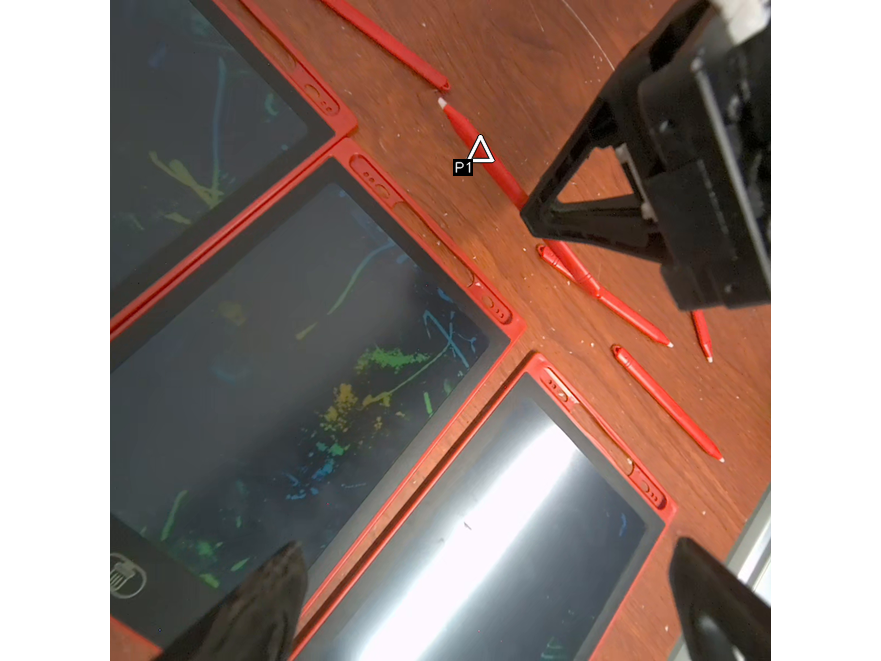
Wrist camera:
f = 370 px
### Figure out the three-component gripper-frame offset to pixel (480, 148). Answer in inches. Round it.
0 inches to the left, then 3 inches up, then 7 inches forward

